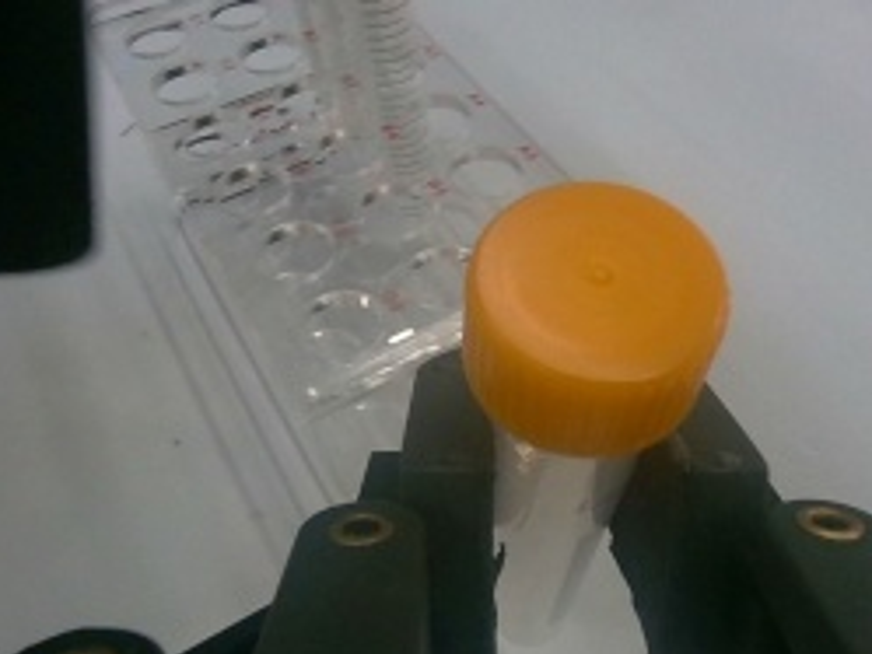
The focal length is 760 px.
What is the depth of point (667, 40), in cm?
32.2
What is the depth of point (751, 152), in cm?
28.3
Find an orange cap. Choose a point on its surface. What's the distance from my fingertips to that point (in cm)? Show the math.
Where the fingertips would meet: at (556, 464), depth ≈ 11.2 cm
Orange cap: at (597, 288), depth ≈ 6.6 cm
Ahead = object depth - fingertip depth = 6.6 - 11.2 = -4.6 cm
Right of the fingertips ≈ 0.0 cm
Down from the fingertips ≈ -1.8 cm
Total distance = √(ahead² + right² + down²) = √((-4.6)² + 0.0² + (-1.8)²) = 4.9 cm
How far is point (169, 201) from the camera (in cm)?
27.3
